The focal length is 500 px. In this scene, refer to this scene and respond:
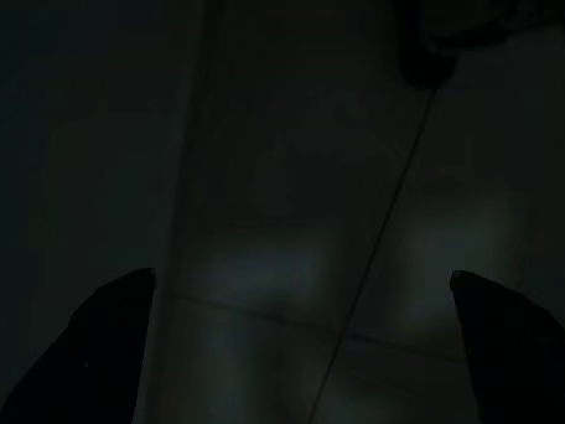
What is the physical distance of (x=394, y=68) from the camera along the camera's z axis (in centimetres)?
57.3

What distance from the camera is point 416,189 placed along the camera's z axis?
0.643m

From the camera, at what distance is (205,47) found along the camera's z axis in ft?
1.863

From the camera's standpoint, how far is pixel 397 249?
67.8 centimetres

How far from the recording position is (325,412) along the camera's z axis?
81.5 centimetres

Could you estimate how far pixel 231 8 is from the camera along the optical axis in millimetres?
552

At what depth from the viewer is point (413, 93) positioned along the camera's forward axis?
586 mm

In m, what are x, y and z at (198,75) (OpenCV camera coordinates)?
(-0.098, -0.159, 0.581)

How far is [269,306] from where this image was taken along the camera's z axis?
0.725 m

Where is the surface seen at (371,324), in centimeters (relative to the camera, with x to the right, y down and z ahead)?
(12.9, 16.6, 73.1)

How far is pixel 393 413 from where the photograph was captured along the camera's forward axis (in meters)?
0.808
